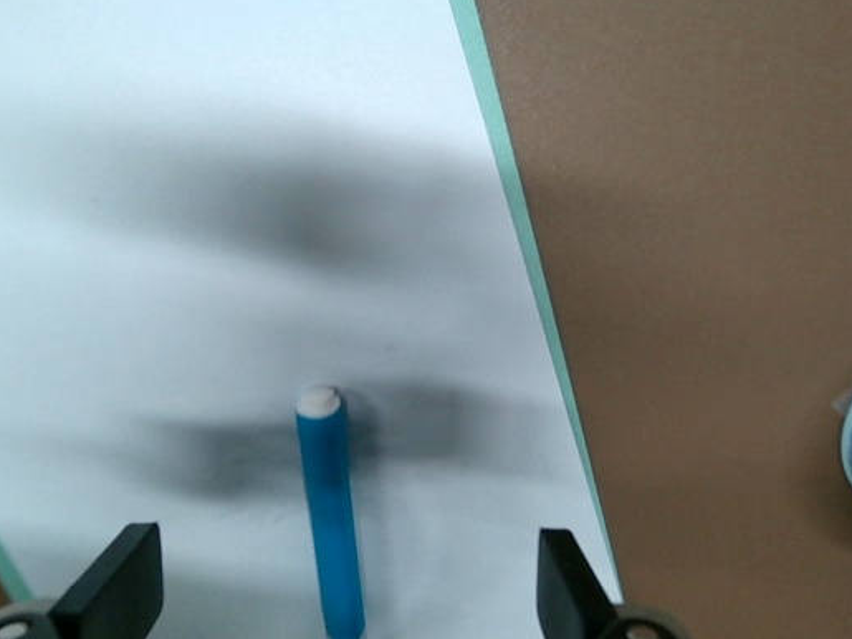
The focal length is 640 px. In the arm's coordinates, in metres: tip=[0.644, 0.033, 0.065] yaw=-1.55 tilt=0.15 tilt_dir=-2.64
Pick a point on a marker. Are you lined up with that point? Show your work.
Marker: pixel (321, 408)
Where the gripper would land: (352, 442)
Error right in the image ≈ -0.011 m
Error up in the image ≈ 0.013 m
Image right, in the arm's axes = (cos(yaw), sin(yaw)) = (cos(-1.55), sin(-1.55)) = (0.021, -1.000)
Image up, in the arm's axes = (-sin(yaw), cos(yaw)) = (1.000, 0.021)
Move = error right · image right + error up · image up = -0.011 · (0.021, -1.000) + 0.013 · (1.000, 0.021) = (0.013, 0.011) m
Goal = tip + move = (0.644, 0.033) + (0.013, 0.011) = (0.657, 0.044) m
Length of the move = √(0.013² + 0.011²) = 0.017 m
Lined up (within 0.02 m)? 0.017 < 0.02, so yes
